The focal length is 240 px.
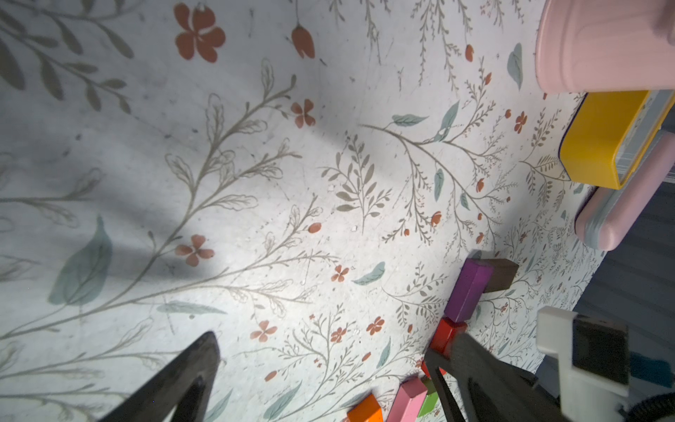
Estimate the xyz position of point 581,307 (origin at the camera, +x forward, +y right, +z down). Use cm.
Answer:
(59.1, 61.1, 22.7)

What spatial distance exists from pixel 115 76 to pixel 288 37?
0.199 ft

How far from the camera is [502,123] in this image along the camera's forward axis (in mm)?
187

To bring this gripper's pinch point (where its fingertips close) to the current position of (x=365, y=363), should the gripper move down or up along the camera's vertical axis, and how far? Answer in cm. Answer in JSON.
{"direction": "down", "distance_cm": 7.0}

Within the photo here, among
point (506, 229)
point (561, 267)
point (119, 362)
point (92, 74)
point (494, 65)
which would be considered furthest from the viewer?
point (561, 267)

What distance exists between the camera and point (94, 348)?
0.320ft

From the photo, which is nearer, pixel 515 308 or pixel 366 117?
pixel 366 117

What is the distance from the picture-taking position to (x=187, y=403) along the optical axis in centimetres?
8.1

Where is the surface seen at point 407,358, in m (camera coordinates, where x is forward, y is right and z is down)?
(0.233, 0.069, 0.136)

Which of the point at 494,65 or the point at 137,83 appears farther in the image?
the point at 494,65

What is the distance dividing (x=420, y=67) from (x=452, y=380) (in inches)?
14.01

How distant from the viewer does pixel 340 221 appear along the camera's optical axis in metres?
0.139

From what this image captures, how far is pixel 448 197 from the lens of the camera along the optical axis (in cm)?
18.3

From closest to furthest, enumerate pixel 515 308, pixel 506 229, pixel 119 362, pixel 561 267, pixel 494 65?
pixel 119 362 < pixel 494 65 < pixel 506 229 < pixel 515 308 < pixel 561 267

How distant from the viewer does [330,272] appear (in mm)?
148

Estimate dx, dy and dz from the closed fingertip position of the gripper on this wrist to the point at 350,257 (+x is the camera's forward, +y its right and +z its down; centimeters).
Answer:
(5.7, 0.9, -2.2)

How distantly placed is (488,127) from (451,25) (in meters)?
0.079

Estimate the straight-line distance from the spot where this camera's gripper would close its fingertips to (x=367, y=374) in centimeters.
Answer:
14.1

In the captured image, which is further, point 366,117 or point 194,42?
point 366,117

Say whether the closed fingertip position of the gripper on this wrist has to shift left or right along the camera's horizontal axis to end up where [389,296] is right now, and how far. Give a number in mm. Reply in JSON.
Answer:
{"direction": "right", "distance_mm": 41}

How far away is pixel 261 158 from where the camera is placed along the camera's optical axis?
0.349 feet

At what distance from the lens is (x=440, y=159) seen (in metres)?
0.165

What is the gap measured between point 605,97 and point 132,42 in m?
0.362

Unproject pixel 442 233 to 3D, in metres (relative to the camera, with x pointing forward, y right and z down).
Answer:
(0.195, 0.086, 0.018)

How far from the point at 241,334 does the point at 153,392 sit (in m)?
0.069

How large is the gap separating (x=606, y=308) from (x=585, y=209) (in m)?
0.416

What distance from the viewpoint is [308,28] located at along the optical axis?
9.9 cm
